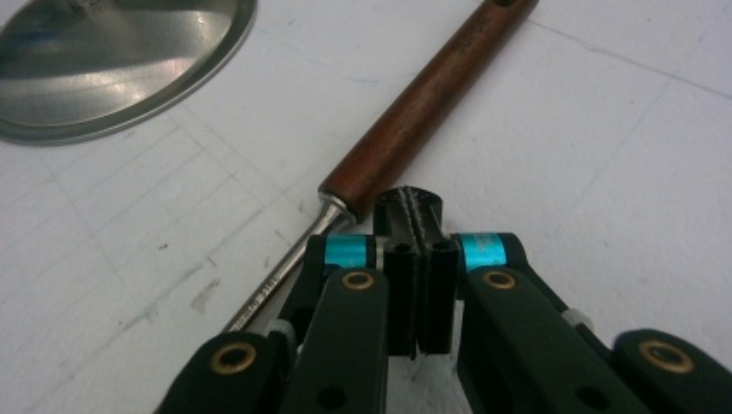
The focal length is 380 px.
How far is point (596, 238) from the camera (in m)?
0.106
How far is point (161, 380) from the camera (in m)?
0.101
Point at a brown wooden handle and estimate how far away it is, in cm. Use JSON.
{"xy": [366, 171], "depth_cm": 11.7}
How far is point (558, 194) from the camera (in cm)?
11.5
